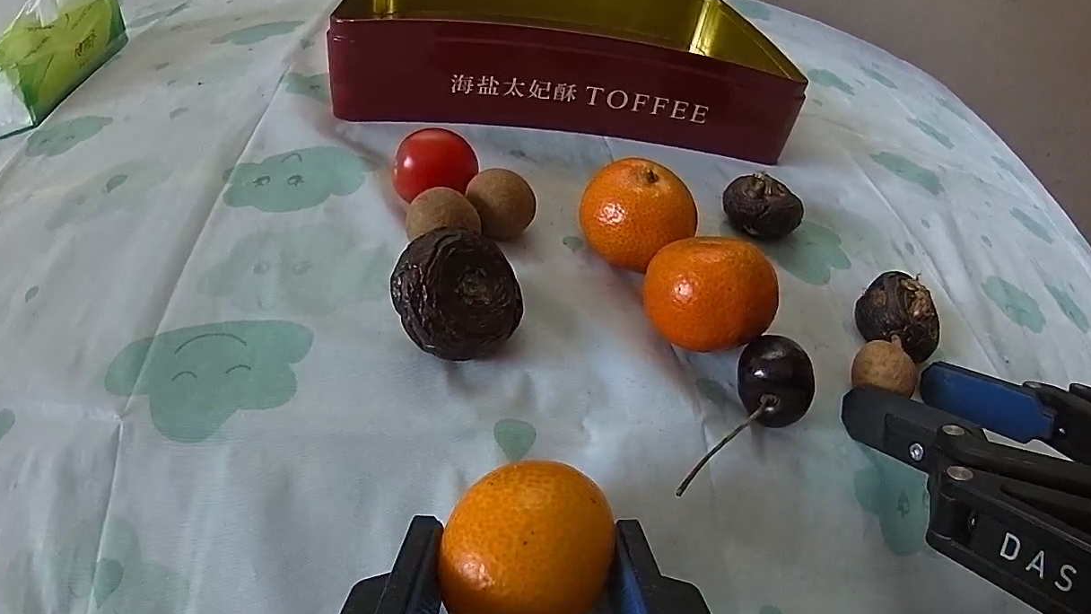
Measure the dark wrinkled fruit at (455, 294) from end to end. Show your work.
Real size: about 3.6 cm
Edges: (426, 233), (483, 353)
Apparent size = sqrt((483 - 426)^2 + (353 - 233)^2) = 133 px
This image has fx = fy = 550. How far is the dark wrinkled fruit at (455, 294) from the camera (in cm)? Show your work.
Depth = focal length * real size / apparent size = 550 * 3.6 / 133 = 14.9 cm
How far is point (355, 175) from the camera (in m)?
0.204
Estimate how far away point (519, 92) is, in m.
0.223
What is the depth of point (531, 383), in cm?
15.8
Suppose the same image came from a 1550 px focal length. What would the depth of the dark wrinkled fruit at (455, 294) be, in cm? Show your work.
Depth = focal length * real size / apparent size = 1550 * 3.6 / 133 = 42.0 cm
